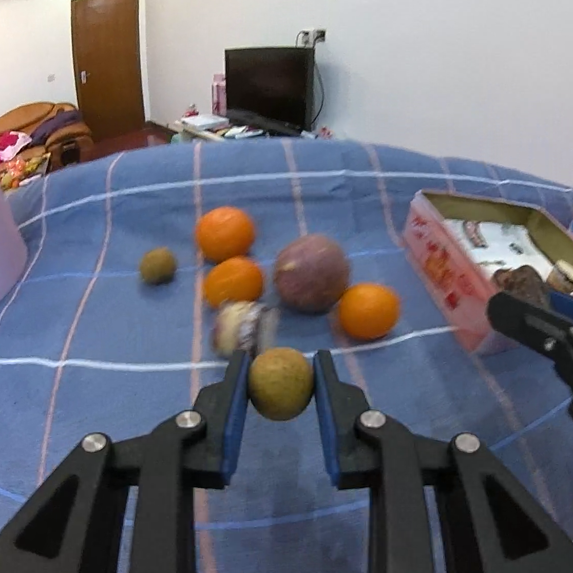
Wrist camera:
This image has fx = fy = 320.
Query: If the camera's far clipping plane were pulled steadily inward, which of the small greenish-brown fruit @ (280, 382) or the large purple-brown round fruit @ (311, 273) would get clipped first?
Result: the large purple-brown round fruit
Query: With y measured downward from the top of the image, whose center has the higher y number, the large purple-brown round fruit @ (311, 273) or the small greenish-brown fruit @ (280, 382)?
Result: the small greenish-brown fruit
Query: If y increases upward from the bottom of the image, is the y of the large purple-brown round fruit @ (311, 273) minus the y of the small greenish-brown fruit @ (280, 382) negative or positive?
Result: positive
